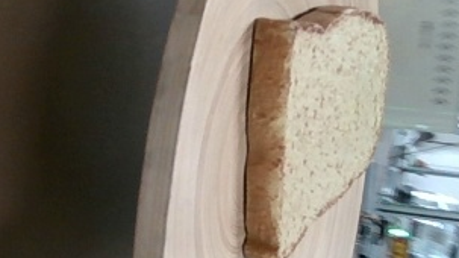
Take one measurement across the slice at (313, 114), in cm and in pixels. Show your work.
True size ~ 10.2 cm
Edge pixels: (303, 235), (323, 8)
Size in the image = sqrt((323 - 303)**2 + (235 - 8)**2) = 228 px
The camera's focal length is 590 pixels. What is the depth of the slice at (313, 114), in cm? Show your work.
Distance = focal length * true size / size in the image = 590 * 10.2 / 228 = 26.4 cm
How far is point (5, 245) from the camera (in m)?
0.19
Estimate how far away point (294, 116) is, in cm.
23.6
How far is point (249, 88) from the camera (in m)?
0.23
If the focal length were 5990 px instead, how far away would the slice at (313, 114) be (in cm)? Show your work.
Distance = focal length * true size / size in the image = 5990 * 10.2 / 228 = 268.0 cm
